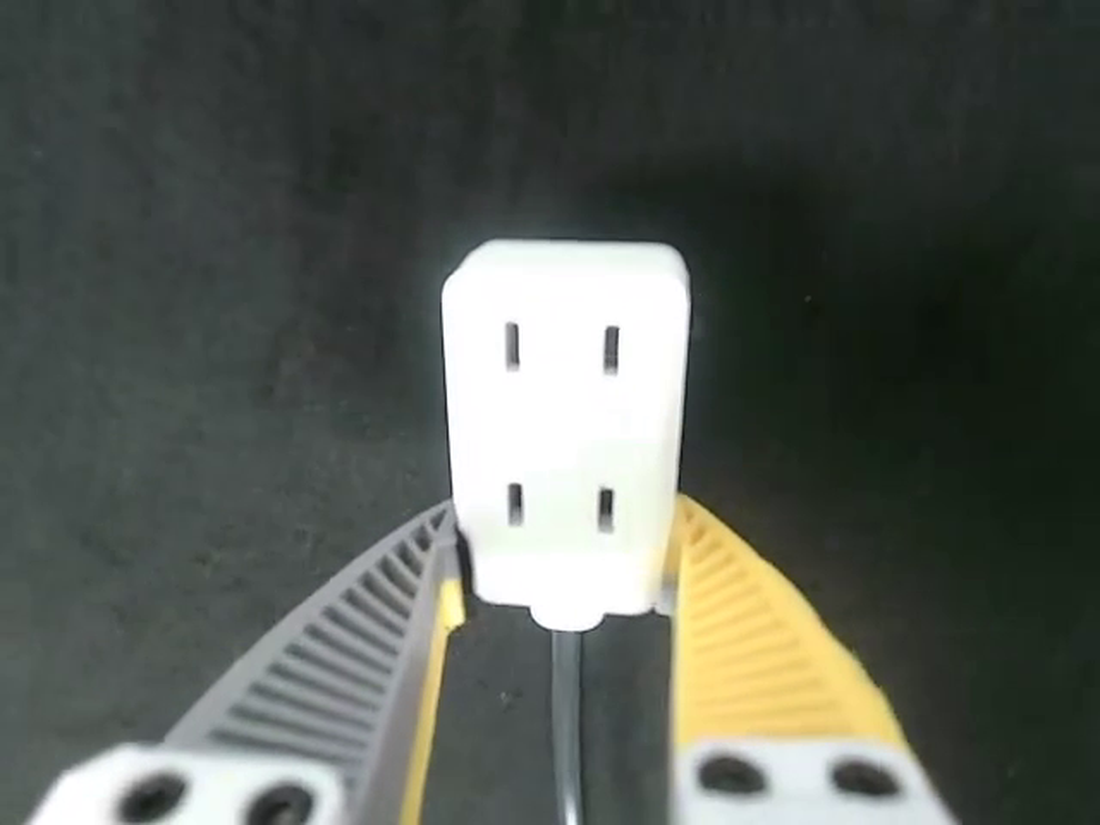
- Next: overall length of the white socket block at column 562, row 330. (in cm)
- 5.8cm
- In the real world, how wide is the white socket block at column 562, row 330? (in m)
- 0.033m
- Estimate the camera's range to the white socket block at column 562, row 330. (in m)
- 0.103m
